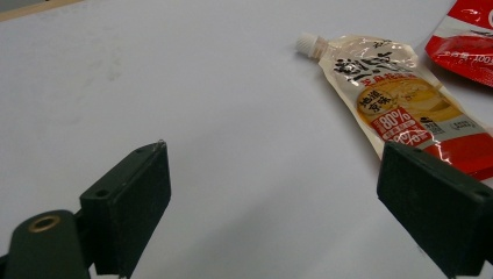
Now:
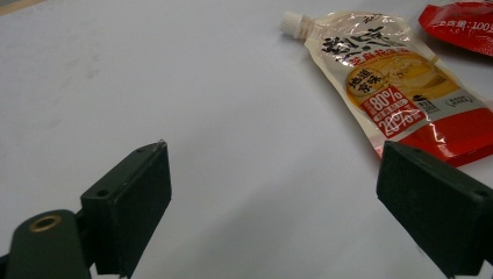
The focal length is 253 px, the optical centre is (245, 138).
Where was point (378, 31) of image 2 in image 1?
[387, 56]
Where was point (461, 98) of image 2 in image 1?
[464, 122]
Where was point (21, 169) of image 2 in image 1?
[42, 161]
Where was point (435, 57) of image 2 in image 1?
[439, 84]
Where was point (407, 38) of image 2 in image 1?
[414, 65]
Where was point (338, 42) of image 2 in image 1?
[350, 63]
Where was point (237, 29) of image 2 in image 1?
[254, 44]
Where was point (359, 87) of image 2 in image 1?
[370, 107]
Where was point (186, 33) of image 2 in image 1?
[205, 44]
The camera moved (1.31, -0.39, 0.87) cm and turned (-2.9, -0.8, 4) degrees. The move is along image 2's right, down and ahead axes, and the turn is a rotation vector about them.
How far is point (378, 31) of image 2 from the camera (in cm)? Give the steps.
Match in image 1: (387, 56)
Lens distortion: small
With the camera's turn undone = (387, 56) rotated by (2.9, 0.8, -4) degrees = (388, 31)
Parallax in x = 388 − 378 = 10 px
Pixels from centre = 388 − 245 = 143 px
Depth = (focal length × move right − pixels from centre × move ahead) ÷ parallax = (253 × 1.31 − 143 × 0.87) ÷ 10 = (331.43 − 124.41) ÷ 10 = 207.02 ÷ 10 = 20.7 cm
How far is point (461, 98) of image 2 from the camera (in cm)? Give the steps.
Match in image 1: (464, 122)
Lens distortion: small
With the camera's turn undone = (464, 122) rotated by (2.9, 0.8, -4) degrees = (469, 93)
Parallax in x = 469 − 461 = 8 px, too small to triangulate
Estimated depth ≈ 14.7 cm
